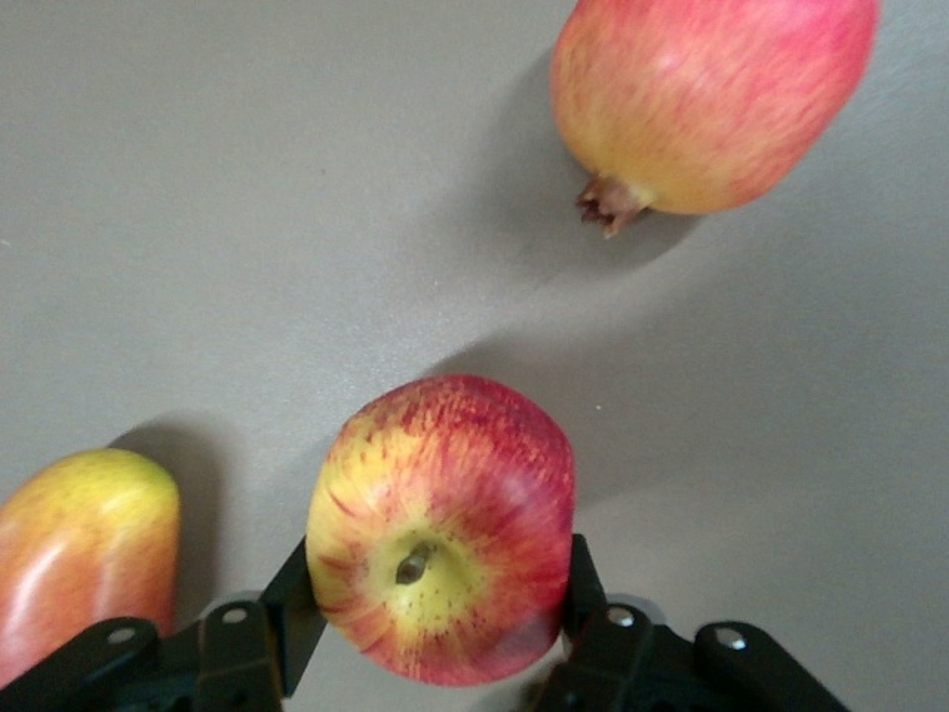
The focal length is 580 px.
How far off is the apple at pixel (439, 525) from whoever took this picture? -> Approximately 4.8 inches.
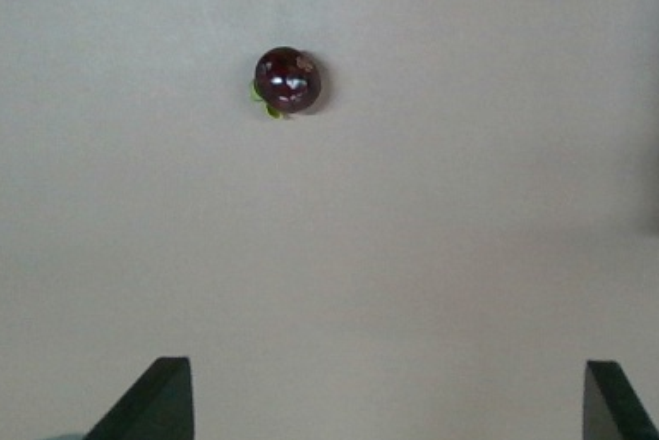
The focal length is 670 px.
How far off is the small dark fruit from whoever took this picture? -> Approximately 23.2 inches.
